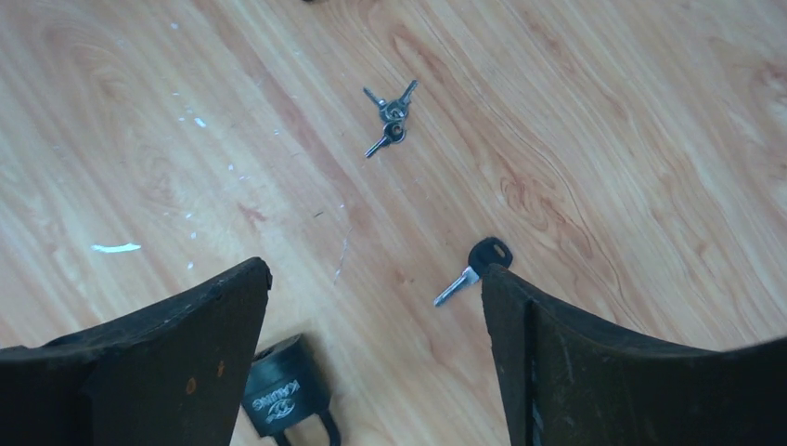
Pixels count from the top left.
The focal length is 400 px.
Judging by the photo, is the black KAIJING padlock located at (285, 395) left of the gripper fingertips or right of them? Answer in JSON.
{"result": "left"}
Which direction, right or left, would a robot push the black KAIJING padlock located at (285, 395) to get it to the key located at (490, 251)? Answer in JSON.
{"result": "right"}
